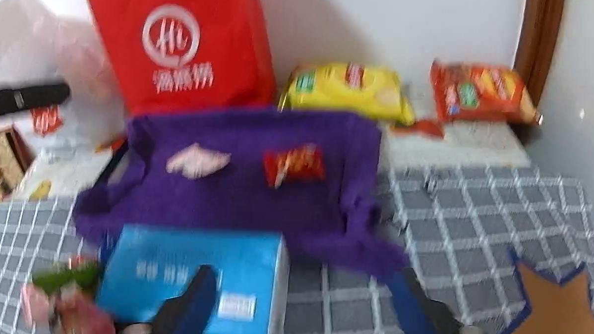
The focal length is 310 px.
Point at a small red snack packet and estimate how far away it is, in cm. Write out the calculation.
Position in the image: (299, 164)
Edge pixels: (265, 171), (322, 160)
Apparent span = √((322 − 265)² + (171 − 160)²) = 58 px
Actual span ≈ 6.6 cm
Distance from the camera = focal length × actual span ÷ apparent span = 310 × 6.6 ÷ 58 = 35.3 cm
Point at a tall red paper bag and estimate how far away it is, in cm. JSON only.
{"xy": [180, 21], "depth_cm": 31.7}
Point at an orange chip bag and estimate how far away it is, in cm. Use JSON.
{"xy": [467, 90], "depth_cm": 40.3}
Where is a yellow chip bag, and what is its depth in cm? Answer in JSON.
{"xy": [371, 92], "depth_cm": 41.0}
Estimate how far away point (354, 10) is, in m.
0.409
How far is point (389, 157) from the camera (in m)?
0.365
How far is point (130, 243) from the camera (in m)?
0.235
